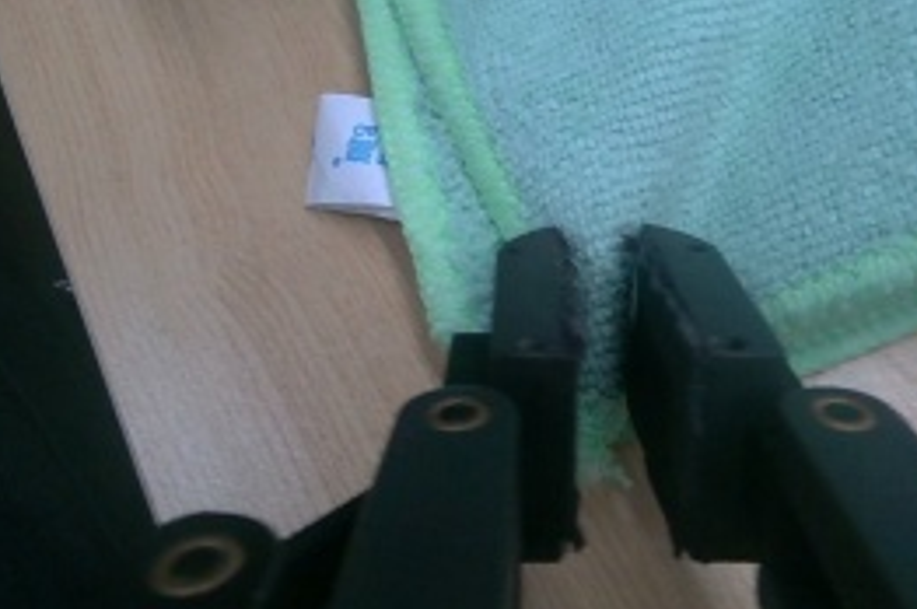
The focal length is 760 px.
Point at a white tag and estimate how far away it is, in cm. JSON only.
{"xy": [348, 162], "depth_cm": 13.5}
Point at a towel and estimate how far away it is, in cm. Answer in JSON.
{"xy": [873, 50], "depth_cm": 10.6}
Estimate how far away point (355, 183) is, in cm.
13.3
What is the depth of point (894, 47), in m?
0.10
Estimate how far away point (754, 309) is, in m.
0.08
